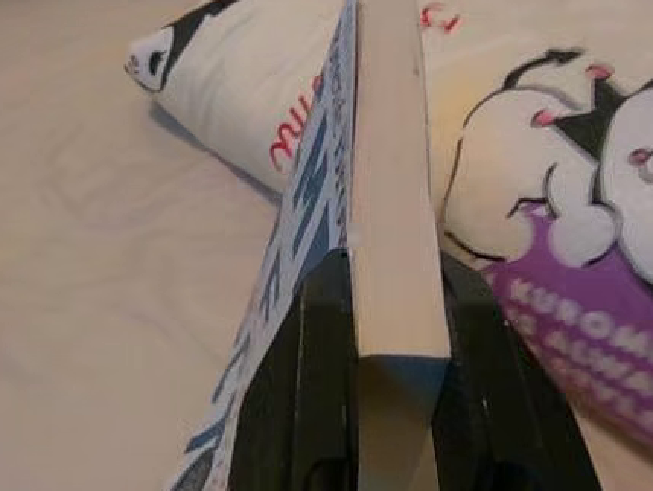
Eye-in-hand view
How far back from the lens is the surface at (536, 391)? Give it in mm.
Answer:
76
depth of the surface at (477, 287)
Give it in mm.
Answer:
90
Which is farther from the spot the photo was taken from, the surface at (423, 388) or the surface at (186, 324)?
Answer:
surface at (186, 324)
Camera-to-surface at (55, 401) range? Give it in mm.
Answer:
304
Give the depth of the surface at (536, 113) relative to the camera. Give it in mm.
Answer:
269
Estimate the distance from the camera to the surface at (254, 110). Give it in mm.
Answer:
392
